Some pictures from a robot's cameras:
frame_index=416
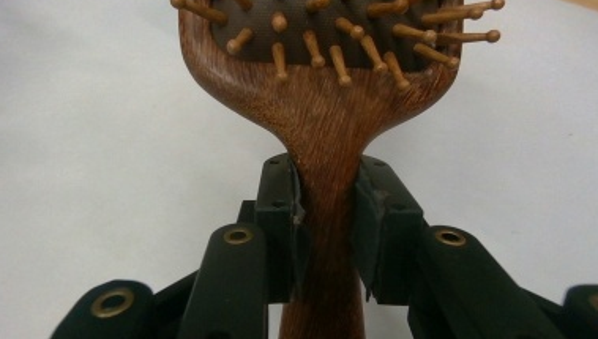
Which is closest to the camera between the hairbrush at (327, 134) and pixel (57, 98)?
The hairbrush at (327, 134)

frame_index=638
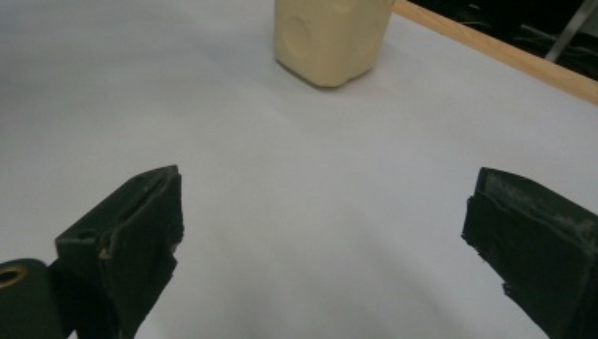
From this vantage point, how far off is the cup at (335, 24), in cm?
Approx. 25.8 cm

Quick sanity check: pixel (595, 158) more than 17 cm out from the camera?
Yes

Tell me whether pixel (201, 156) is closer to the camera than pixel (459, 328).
No

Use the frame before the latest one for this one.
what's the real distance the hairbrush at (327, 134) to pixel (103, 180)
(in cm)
Approx. 17.0 cm

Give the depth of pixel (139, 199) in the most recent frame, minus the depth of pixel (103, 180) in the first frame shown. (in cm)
-12.7 cm

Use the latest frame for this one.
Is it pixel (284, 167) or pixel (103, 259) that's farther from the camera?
Pixel (284, 167)

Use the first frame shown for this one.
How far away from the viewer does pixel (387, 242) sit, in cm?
Approx. 7.0 cm

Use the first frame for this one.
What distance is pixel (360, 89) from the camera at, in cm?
Approx. 8.1 cm

